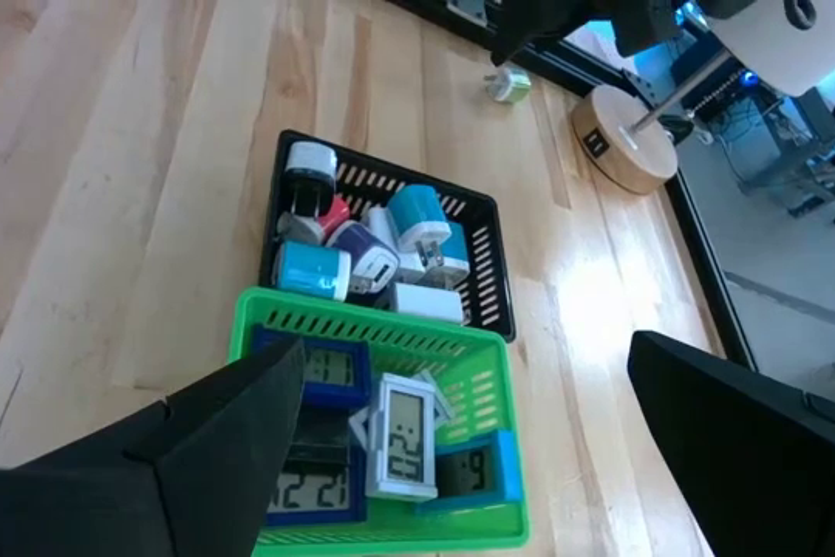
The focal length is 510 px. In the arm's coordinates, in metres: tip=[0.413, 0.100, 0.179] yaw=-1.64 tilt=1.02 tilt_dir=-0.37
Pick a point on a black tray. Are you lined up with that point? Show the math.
Black tray: at (486, 265)
Going straight down, the gripper lands at: (295, 497)
Offset right in the image ≈ 0.100 m
Offset up in the image ≈ 0.150 m
Image right, in the arm's axes = (cos(yaw), sin(yaw)) = (cos(-1.64), sin(-1.64)) = (-0.069, -0.998)
Image up, in the arm's axes = (-sin(yaw), cos(yaw)) = (0.998, -0.069)
Move = offset right * image right + offset up * image up = 0.100 * (-0.069, -0.998) + 0.150 * (0.998, -0.069) = (0.143, -0.110) m
Target = tip + move = (0.413, 0.100) + (0.143, -0.110) = (0.556, -0.010) m
Distance to move = sqrt(0.143^2 + (-0.110)^2) = 0.180 m
Lined up (within 0.02 m)? 0.180 >= 0.02, so no
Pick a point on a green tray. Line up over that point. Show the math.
Green tray: at (390, 533)
Going straight down, the gripper lands at: (295, 497)
Offset right in the image ≈ 0.050 m
Offset up in the image ≈ -0.013 m
Image right, in the arm's axes = (cos(yaw), sin(yaw)) = (cos(-1.64), sin(-1.64)) = (-0.069, -0.998)
Image up, in the arm's axes = (-sin(yaw), cos(yaw)) = (0.998, -0.069)
Move = offset right * image right + offset up * image up = 0.050 * (-0.069, -0.998) + (-0.013) * (0.998, -0.069) = (-0.016, -0.049) m
Target = tip + move = (0.413, 0.100) + (-0.016, -0.049) = (0.397, 0.051) m
Distance to move = sqrt((-0.016)^2 + (-0.049)^2) = 0.052 m
Lined up before moving (within 0.02 m)? 0.052 >= 0.02, so no
